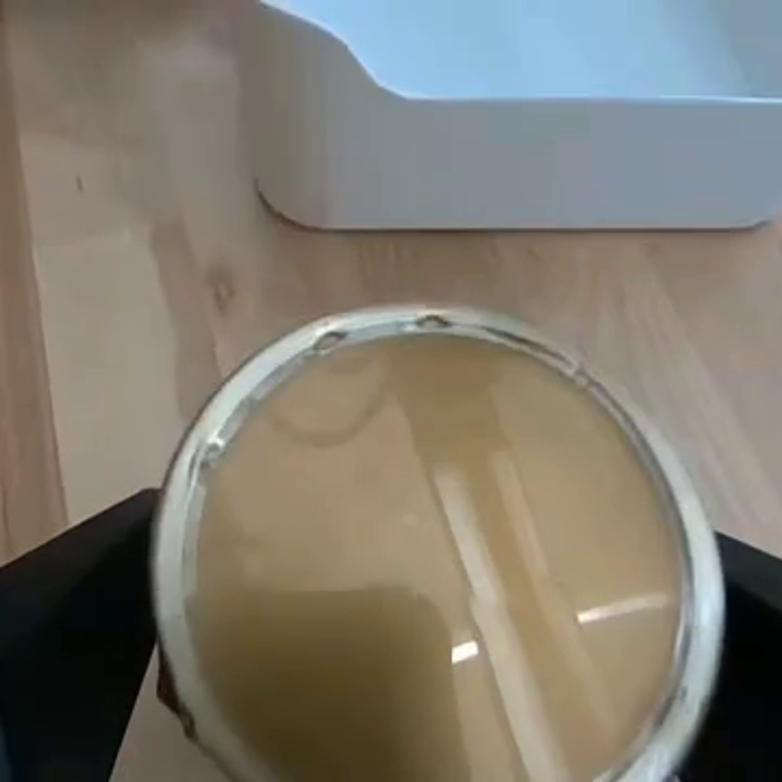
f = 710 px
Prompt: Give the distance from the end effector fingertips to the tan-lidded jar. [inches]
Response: approx. 1.3 inches

